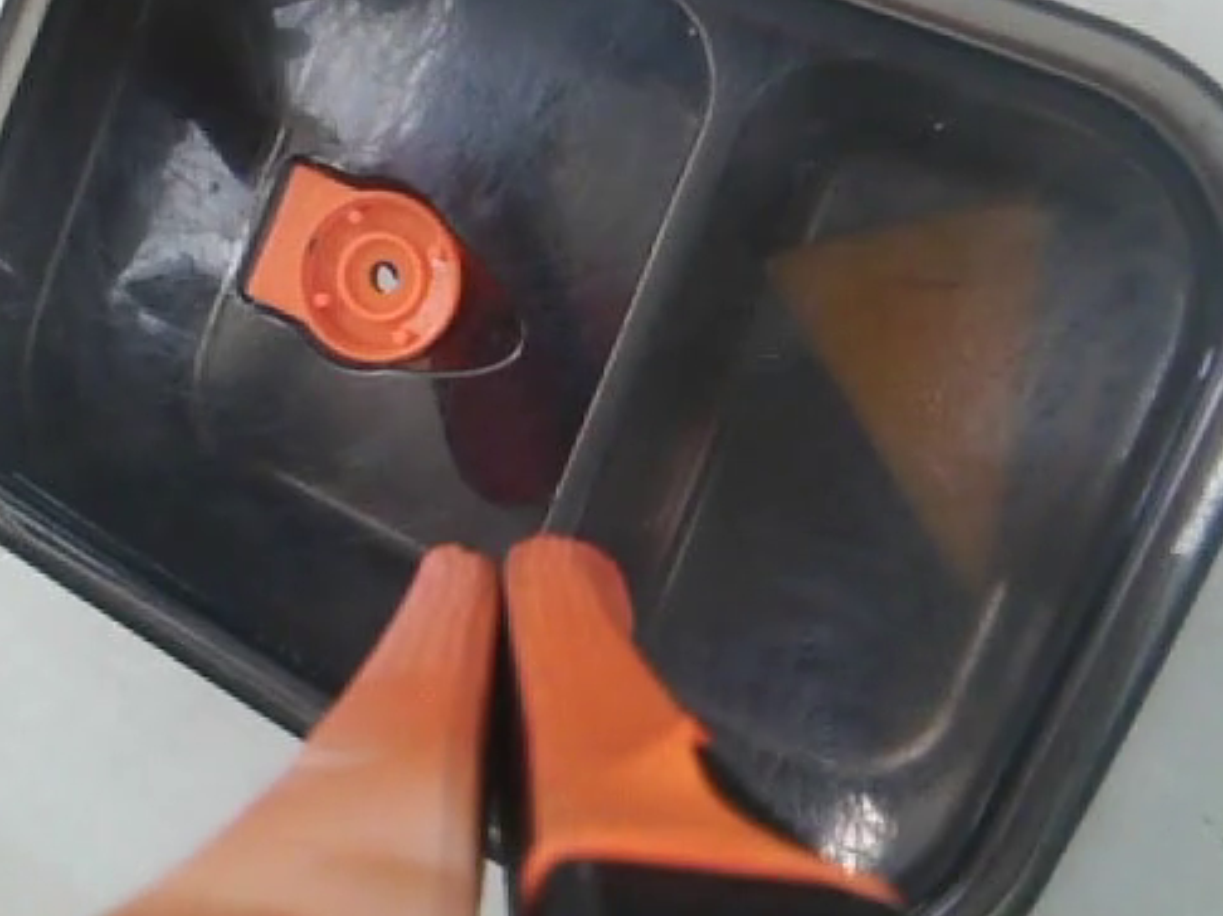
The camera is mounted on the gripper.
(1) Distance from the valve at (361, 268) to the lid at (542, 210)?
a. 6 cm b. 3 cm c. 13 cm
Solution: a
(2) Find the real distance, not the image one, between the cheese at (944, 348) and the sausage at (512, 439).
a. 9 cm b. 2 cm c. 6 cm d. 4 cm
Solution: a
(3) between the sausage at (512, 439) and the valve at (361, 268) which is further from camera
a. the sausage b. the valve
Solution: a
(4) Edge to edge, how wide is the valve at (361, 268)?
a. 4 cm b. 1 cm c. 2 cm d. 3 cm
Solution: a
